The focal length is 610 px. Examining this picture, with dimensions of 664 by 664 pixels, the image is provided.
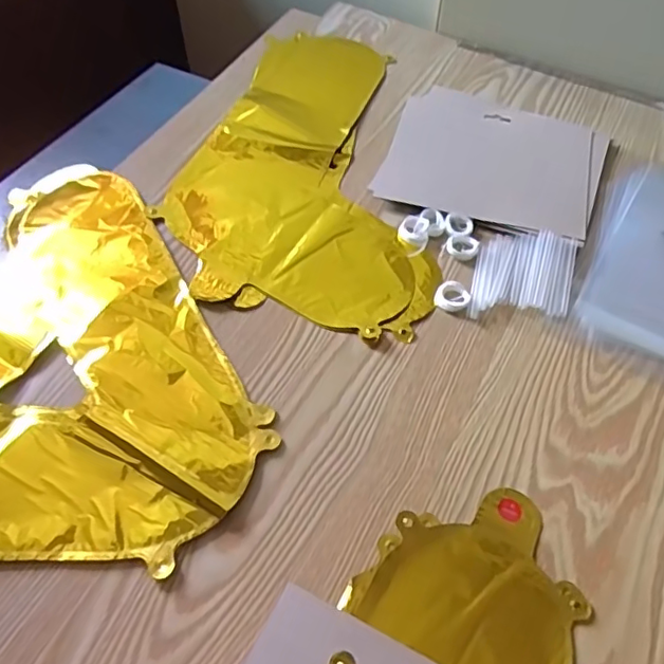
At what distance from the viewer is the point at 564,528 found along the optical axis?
1.307 ft

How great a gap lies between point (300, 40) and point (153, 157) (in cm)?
26.6

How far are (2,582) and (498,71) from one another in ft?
2.294

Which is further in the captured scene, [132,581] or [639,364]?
[639,364]

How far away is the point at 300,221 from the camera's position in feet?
1.851

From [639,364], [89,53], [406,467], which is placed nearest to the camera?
[406,467]

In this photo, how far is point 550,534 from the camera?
1.299 feet

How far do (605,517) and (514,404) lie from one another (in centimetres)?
9.6

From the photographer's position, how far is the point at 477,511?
403 mm

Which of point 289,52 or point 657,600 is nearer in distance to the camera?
point 657,600

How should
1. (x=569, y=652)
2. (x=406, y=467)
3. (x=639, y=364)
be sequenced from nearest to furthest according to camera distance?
1. (x=569, y=652)
2. (x=406, y=467)
3. (x=639, y=364)

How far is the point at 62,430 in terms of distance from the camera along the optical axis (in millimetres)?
429

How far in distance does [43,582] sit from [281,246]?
31.4 cm

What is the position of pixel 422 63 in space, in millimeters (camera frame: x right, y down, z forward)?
(108, -319, 726)

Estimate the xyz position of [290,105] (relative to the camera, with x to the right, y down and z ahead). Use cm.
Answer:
(-4.6, -25.0, 67.3)

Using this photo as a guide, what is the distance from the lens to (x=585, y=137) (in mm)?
633

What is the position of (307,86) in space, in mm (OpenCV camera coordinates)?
(-28, -279, 693)

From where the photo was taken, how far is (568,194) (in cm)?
58.1

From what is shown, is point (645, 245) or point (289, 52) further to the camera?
point (289, 52)

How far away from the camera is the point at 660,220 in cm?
56.1

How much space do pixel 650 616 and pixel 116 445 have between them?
1.175ft

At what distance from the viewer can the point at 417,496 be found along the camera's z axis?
40.9cm

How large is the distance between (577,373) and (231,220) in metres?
0.326
